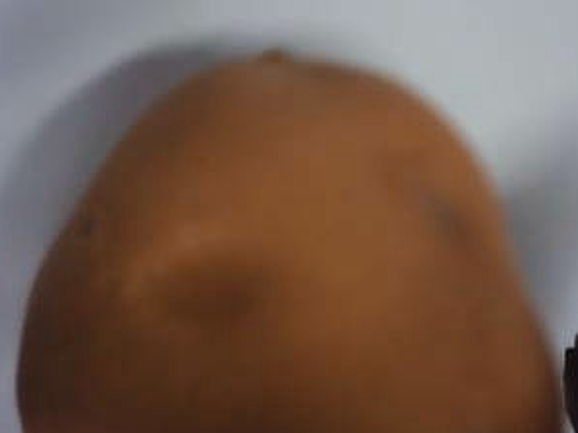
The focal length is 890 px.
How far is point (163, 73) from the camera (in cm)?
16.7
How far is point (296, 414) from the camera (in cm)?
10.9
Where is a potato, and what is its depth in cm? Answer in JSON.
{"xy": [292, 367], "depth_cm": 11.1}
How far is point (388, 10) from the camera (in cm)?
17.1
